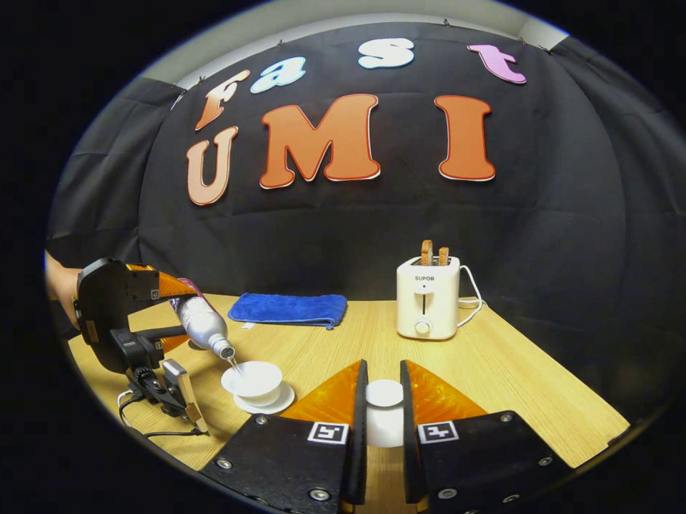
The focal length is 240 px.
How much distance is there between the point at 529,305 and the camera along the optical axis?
0.48m

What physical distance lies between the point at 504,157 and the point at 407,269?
1.422ft

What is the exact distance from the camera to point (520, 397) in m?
0.17

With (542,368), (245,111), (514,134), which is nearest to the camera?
(542,368)

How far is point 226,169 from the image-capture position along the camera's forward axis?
643mm

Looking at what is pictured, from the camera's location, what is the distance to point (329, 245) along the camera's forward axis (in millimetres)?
631

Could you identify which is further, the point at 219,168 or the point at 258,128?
the point at 219,168

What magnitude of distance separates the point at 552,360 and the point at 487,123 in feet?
2.08

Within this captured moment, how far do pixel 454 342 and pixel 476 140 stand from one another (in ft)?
1.80

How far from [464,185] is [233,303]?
0.80 metres

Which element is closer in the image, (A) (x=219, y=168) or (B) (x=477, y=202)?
(B) (x=477, y=202)

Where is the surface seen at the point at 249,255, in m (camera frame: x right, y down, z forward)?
(-0.308, -0.006, 0.703)

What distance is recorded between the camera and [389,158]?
1.720ft

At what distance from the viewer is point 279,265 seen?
68.6 cm

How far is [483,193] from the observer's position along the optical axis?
477 millimetres

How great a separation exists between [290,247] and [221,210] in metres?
0.30

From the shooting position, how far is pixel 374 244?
0.60 meters

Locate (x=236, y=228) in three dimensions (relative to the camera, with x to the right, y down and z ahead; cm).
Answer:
(-35.4, -10.5, 68.9)

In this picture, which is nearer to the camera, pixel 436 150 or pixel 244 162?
pixel 436 150

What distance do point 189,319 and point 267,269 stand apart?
46.5cm

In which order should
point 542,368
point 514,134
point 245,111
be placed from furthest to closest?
point 245,111 → point 514,134 → point 542,368

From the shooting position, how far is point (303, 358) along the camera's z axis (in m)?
0.37

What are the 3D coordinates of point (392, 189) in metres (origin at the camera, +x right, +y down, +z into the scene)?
(0.122, -0.197, 0.548)
